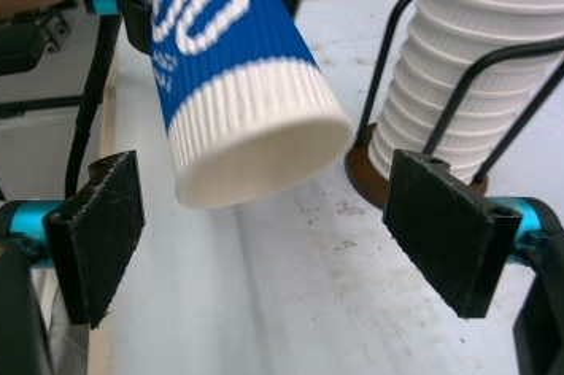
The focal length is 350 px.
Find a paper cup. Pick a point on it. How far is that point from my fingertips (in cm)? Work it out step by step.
Where the fingertips would meet: at (264, 210), depth: about 11.2 cm
Paper cup: at (256, 121), depth: about 9.7 cm
Ahead = object depth - fingertip depth = 9.7 - 11.2 = -1.5 cm
Right of the fingertips: about -0.3 cm
Down from the fingertips: about -2.6 cm
Total distance = sqrt(ahead^2 + right^2 + down^2) = sqrt((-1.5)^2 + (-0.3)^2 + (-2.6)^2) = 3.0 cm
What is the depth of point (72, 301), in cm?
7.3
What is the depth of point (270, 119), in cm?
9.7
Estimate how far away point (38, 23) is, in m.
1.725
